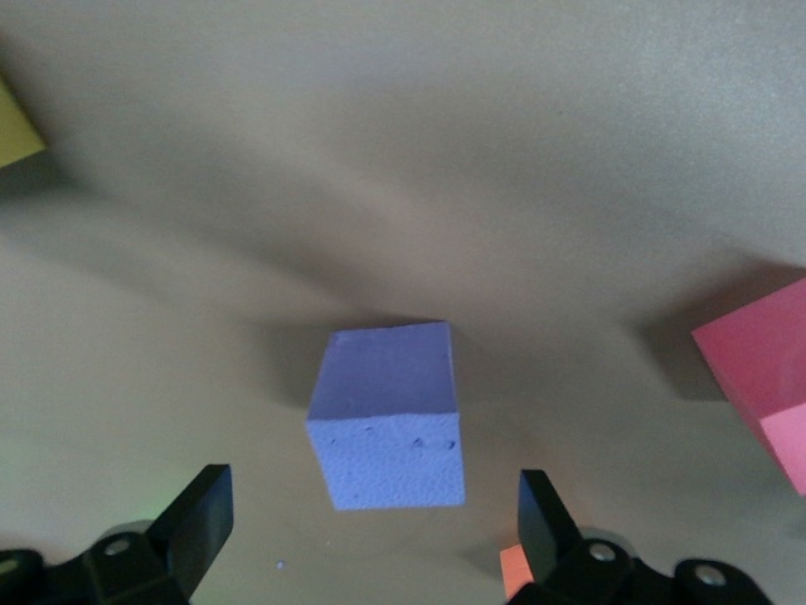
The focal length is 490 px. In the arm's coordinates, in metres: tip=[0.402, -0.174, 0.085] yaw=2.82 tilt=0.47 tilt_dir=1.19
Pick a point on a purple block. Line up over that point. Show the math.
Purple block: pixel (382, 422)
Spot straight below the gripper: (384, 405)
Error right in the picture ≈ -0.001 m
Error up in the picture ≈ -0.001 m
Picture right, in the arm's axes = (cos(yaw), sin(yaw)) = (cos(2.82), sin(2.82)) = (-0.949, 0.316)
Picture up, in the arm's axes = (-sin(yaw), cos(yaw)) = (-0.316, -0.949)
Move = error right * picture right + error up * picture up = -0.001 * (-0.949, 0.316) + (-0.001) * (-0.316, -0.949) = (0.001, 0.001) m
New position = tip + move = (0.402, -0.174) + (0.001, 0.001) = (0.403, -0.173) m
Length of the move = sqrt(0.001^2 + 0.001^2) = 0.001 m
Lined up before moving (within 0.02 m)? 0.001 < 0.02, so yes
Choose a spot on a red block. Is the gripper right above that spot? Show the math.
Red block: pixel (753, 347)
Spot straight below the gripper: (384, 405)
Error right in the picture ≈ 0.162 m
Error up in the picture ≈ 0.010 m
Picture right, in the arm's axes = (cos(yaw), sin(yaw)) = (cos(2.82), sin(2.82)) = (-0.949, 0.316)
Picture up, in the arm's axes = (-sin(yaw), cos(yaw)) = (-0.316, -0.949)
Move = error right * picture right + error up * picture up = 0.162 * (-0.949, 0.316) + 0.010 * (-0.316, -0.949) = (-0.157, 0.042) m
New position = tip + move = (0.402, -0.174) + (-0.157, 0.042) = (0.245, -0.132) m
Length of the move = sqrt((-0.157)^2 + 0.042^2) = 0.163 m
Lined up (within 0.02 m)? 0.163 >= 0.02, so no
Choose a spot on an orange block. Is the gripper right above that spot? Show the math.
Orange block: pixel (516, 570)
Spot straight below the gripper: (384, 405)
Error right in the picture ≈ 0.081 m
Error up in the picture ≈ -0.192 m
Picture right, in the arm's axes = (cos(yaw), sin(yaw)) = (cos(2.82), sin(2.82)) = (-0.949, 0.316)
Picture up, in the arm's axes = (-sin(yaw), cos(yaw)) = (-0.316, -0.949)
Move = error right * picture right + error up * picture up = 0.081 * (-0.949, 0.316) + (-0.192) * (-0.316, -0.949) = (-0.016, 0.208) m
New position = tip + move = (0.402, -0.174) + (-0.016, 0.208) = (0.386, 0.034) m
Length of the move = sqrt((-0.016)^2 + 0.208^2) = 0.209 m
Lined up (within 0.02 m)? 0.209 >= 0.02, so no
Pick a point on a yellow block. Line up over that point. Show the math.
Yellow block: pixel (20, 141)
Spot straight below the gripper: (384, 405)
Error right in the picture ≈ -0.139 m
Error up in the picture ≈ 0.098 m
Picture right, in the arm's axes = (cos(yaw), sin(yaw)) = (cos(2.82), sin(2.82)) = (-0.949, 0.316)
Picture up, in the arm's axes = (-sin(yaw), cos(yaw)) = (-0.316, -0.949)
Move = error right * picture right + error up * picture up = -0.139 * (-0.949, 0.316) + 0.098 * (-0.316, -0.949) = (0.101, -0.137) m
New position = tip + move = (0.402, -0.174) + (0.101, -0.137) = (0.503, -0.311) m
Length of the move = sqrt(0.101^2 + (-0.137)^2) = 0.170 m
Lined up before moving (within 0.02 m)? 0.170 >= 0.02, so no
